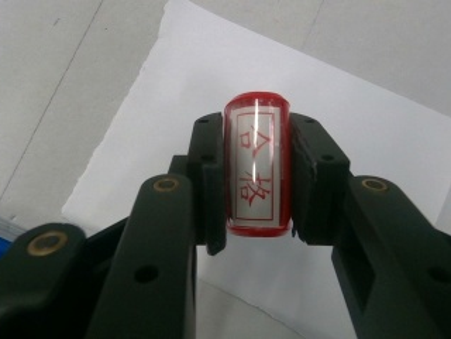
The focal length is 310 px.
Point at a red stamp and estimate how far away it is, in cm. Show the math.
Position in the image: (257, 165)
Endpoints: (255, 92), (259, 236)
Apparent span = √((259 − 255)² + (236 − 92)²) = 144 px
Physical span ≈ 4.8 cm
Depth = focal length × physical span / apparent span = 310 × 4.8 / 144 = 10.3 cm
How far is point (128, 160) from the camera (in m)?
0.131
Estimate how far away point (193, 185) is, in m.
0.086
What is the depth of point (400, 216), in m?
0.068
